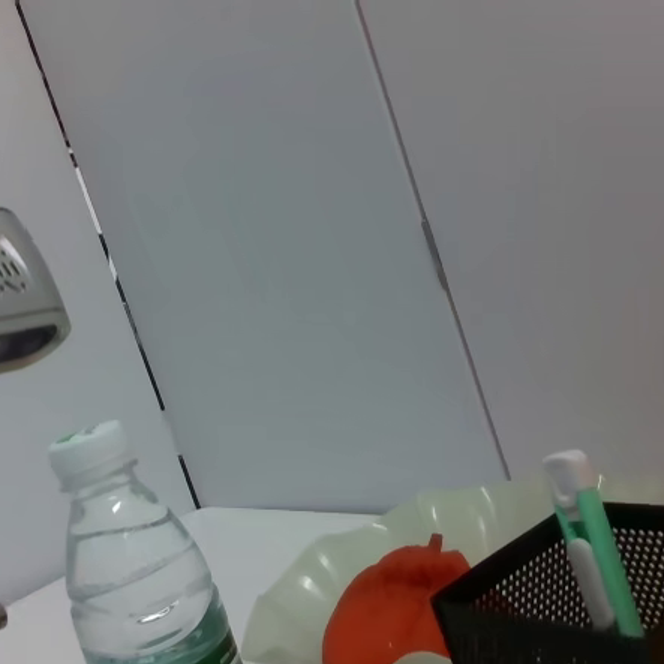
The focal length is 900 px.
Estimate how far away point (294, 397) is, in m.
0.751
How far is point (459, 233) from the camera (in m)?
0.569
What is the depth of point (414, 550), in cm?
41.4
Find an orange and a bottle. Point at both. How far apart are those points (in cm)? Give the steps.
Orange: pixel (390, 615), depth ≈ 39.4 cm
Bottle: pixel (150, 601), depth ≈ 34.8 cm
Offset in the image plane ≈ 10.1 cm
Depth offset = 39.4 − 34.8 = 4.6 cm
Distance = √(offset in the image plane² + depth offset²) = √(10.1² + 4.6²) = 11.1 cm
